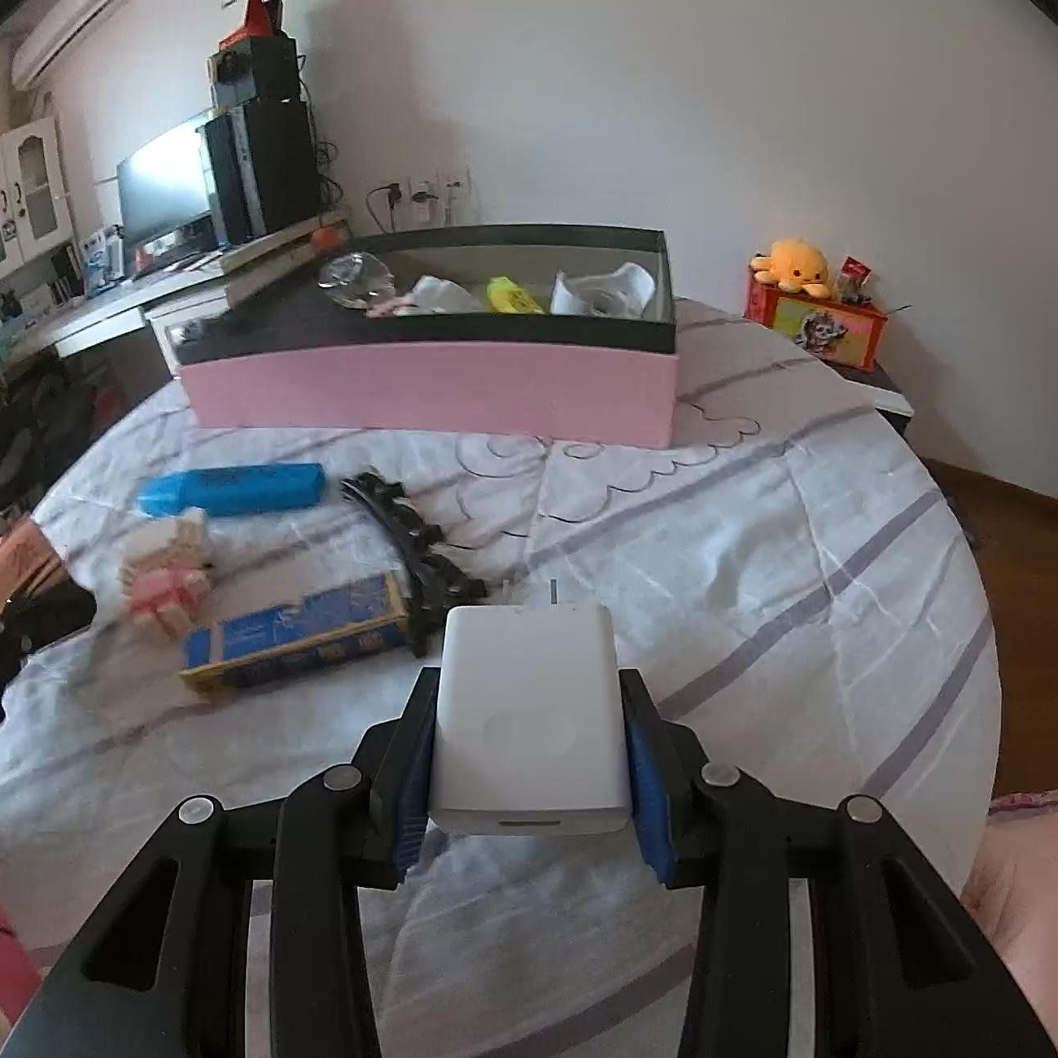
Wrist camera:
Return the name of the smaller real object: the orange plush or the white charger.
white charger

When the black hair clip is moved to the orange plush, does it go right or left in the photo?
right

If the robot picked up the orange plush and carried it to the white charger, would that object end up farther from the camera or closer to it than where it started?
closer

